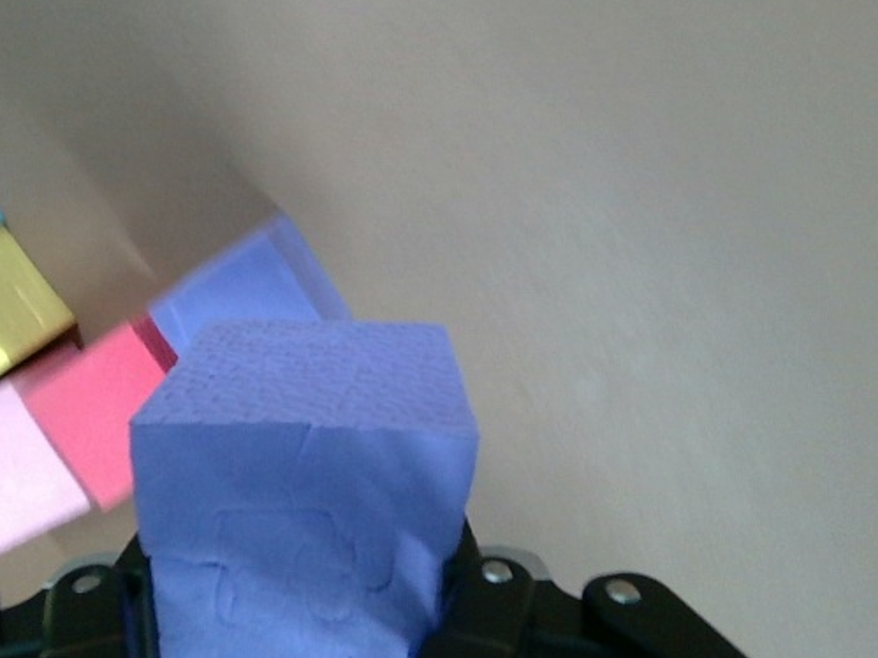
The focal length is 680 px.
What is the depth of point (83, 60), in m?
0.316
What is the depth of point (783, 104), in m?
0.305
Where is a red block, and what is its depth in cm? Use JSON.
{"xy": [83, 405], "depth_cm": 28.1}
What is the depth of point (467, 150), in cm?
31.5
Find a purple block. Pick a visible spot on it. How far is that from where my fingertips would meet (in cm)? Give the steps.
Where the fingertips would meet: pixel (311, 505), depth ≈ 16.4 cm
Purple block: pixel (307, 449), depth ≈ 11.4 cm
Forward = object depth − fingertip depth = 11.4 − 16.4 = -5.0 cm
Right of the fingertips ≈ 0.3 cm
Down from the fingertips ≈ -2.8 cm
Distance = √(forward² + right² + down²) = √((-5.0)² + 0.3² + (-2.8)²) = 5.7 cm
